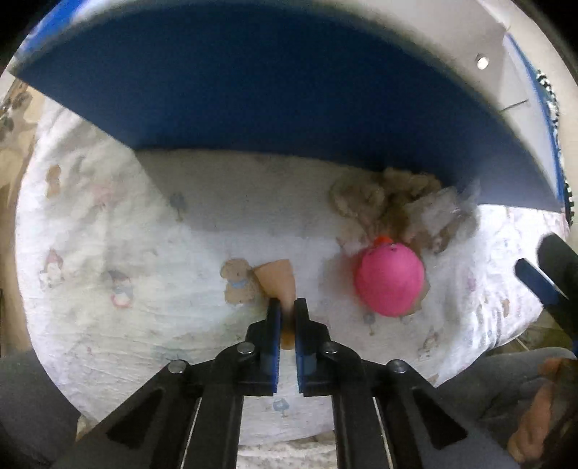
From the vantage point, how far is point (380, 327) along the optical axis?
0.492ft

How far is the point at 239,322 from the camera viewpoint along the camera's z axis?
12.9 centimetres

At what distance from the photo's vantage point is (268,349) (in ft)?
0.258

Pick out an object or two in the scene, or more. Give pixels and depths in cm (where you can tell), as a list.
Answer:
- fluffy beige plush [390, 202]: 14.8 cm
- pink soft toy [389, 282]: 12.0 cm
- blue box wall [253, 94]
- white printed bedspread [126, 235]: 11.7 cm

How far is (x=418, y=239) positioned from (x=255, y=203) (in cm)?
11.2

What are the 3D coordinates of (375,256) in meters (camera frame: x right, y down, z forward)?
(0.051, 0.006, 0.122)

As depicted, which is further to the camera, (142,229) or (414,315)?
(414,315)

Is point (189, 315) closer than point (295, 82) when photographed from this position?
No

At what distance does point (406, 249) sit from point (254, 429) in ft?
0.549

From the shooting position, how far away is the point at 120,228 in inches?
4.59

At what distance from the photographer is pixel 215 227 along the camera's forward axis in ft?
0.430

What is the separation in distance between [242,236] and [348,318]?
3.56 inches

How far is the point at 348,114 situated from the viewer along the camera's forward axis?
0.243 feet

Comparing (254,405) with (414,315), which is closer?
(254,405)

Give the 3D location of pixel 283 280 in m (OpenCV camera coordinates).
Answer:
(-0.002, 0.019, 0.123)

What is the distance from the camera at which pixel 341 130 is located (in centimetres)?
9.0

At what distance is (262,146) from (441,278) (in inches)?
7.36

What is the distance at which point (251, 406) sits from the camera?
0.122 m
